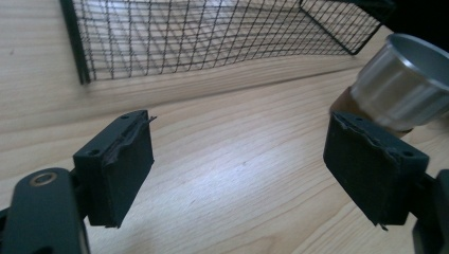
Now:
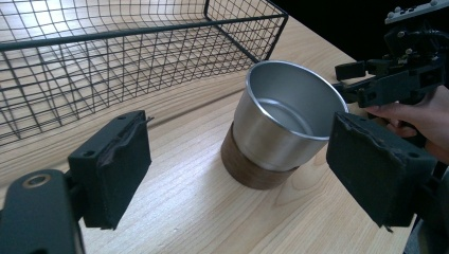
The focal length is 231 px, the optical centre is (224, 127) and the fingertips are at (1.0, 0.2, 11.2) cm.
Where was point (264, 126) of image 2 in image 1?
[401, 79]
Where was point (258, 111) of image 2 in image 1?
[402, 66]
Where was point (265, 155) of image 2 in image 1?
[389, 108]
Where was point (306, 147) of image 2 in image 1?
[433, 103]
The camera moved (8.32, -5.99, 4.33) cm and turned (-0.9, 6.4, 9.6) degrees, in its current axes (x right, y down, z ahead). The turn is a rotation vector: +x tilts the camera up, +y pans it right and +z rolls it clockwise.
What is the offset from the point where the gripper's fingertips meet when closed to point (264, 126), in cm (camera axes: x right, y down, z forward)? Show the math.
Match in image 1: (401, 79)
Lens distortion: small
With the camera's turn undone = (401, 79) rotated by (0.9, -6.4, -9.6) degrees = (354, 54)
Disparity in x = 354 - 264 = 90 px
Pixels from centre = 354 - 224 = 130 px
Depth = (focal length * move right - pixels from centre * move ahead) / disparity = (231 * 8.32 - 130 * 4.33) / 90 = (1921.92 - 562.9) / 90 = 1359.02 / 90 = 15.1 cm
Right of the camera = (x - centre x) * depth / focal length = (264 - 224) * 15.1 / 231 = 2.6 cm
Down from the camera = (y - centre y) * depth / focal length = (126 - 127) * 15.1 / 231 = -0.1 cm
From the fingertips = (right, down, depth) - fingertips = (2.6, -0.1, 15.1) - (1.0, 0.2, 11.2) = (1.6, -0.3, 3.9) cm
Between the fingers? no
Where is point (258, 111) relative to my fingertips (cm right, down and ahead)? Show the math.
Match in image 1: (402, 66)
Lens distortion: small
With the camera's turn undone = (402, 66) rotated by (0.9, -6.4, -9.6) degrees = (353, 42)
Disparity in x = 353 - 258 = 95 px
Pixels from centre = 353 - 224 = 129 px
Depth = (focal length * move right - pixels from centre * move ahead) / disparity = (231 * 8.32 - 129 * 4.33) / 95 = (1921.92 - 558.57) / 95 = 1363.35 / 95 = 14.4 cm
Right of the camera = (x - centre x) * depth / focal length = (258 - 224) * 14.4 / 231 = 2.1 cm
Down from the camera = (y - centre y) * depth / focal length = (111 - 127) * 14.4 / 231 = -1.0 cm
From the fingertips = (right, down, depth) - fingertips = (2.1, -1.0, 14.4) - (1.0, 0.2, 11.2) = (1.1, -1.2, 3.2) cm
Between the fingers? no
